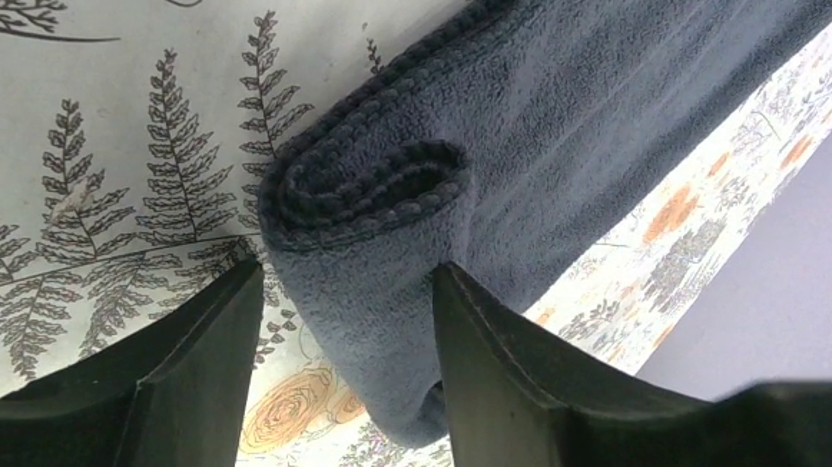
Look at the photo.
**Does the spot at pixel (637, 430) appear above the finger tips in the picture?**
No.

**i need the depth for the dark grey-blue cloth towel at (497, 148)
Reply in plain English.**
Judging by eye, the dark grey-blue cloth towel is 17.0 cm from the camera.

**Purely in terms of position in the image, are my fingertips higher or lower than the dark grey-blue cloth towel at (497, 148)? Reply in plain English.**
In the image, the fingertips appear lower than the dark grey-blue cloth towel at (497, 148).

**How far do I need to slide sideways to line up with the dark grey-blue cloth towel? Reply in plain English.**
The side offset from the fingertips to the dark grey-blue cloth towel works out to 4.2 cm right.

